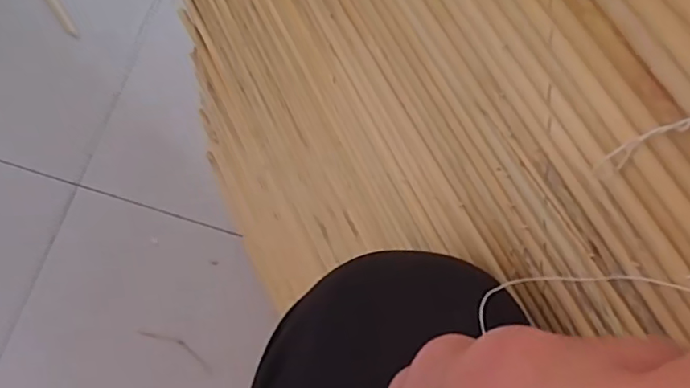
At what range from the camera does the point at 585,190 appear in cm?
21.5

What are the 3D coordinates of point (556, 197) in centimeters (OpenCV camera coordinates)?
(8.3, 0.1, 22.8)

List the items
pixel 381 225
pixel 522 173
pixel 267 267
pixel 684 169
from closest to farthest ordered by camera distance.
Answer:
pixel 684 169 < pixel 522 173 < pixel 381 225 < pixel 267 267

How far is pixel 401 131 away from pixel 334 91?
0.07 m

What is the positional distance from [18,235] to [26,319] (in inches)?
22.51

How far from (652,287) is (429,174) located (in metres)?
0.12

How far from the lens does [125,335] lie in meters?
0.61

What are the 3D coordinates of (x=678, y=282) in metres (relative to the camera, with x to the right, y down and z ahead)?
(0.110, 0.029, 0.194)

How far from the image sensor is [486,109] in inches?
9.66

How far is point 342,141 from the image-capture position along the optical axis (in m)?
0.37

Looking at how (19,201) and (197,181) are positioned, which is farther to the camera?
(19,201)

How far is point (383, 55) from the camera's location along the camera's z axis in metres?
0.30

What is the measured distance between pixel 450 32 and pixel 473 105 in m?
0.03

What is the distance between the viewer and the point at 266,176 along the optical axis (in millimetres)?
515

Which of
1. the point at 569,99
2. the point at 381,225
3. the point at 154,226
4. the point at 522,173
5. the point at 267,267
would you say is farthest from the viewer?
the point at 154,226

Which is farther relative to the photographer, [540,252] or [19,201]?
[19,201]

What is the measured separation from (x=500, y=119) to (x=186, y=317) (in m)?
0.50

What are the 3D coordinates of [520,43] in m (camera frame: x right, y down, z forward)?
(0.066, -0.057, 0.218)

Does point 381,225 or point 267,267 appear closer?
point 381,225

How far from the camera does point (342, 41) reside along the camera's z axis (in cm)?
33.5

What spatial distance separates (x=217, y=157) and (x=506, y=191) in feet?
1.36

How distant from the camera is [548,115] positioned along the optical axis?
0.715 feet

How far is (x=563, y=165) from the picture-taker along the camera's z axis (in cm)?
21.9
